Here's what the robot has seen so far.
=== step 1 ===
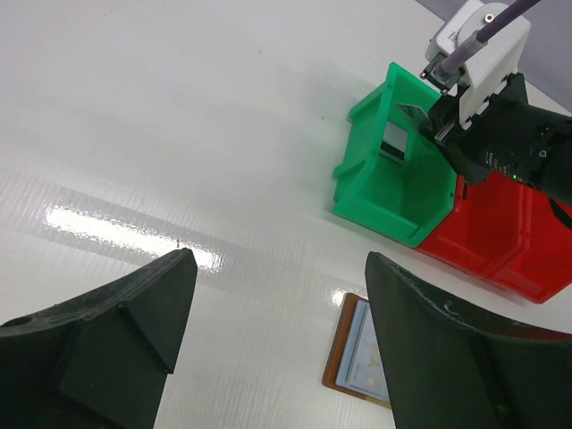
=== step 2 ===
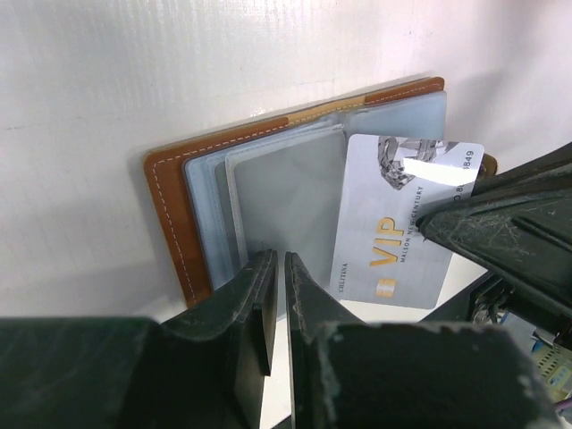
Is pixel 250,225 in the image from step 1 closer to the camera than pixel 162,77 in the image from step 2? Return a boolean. false
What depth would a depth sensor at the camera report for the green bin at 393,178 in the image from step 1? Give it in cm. 46.9
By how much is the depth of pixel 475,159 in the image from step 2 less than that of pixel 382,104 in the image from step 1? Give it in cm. 24.4
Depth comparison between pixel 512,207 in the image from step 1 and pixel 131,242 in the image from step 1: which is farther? pixel 512,207 in the image from step 1
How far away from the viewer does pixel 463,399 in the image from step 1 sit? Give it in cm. 6.5
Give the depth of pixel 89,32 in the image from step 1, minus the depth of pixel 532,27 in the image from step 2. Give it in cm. 13.7
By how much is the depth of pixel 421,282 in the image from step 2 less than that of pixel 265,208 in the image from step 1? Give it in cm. 21.4
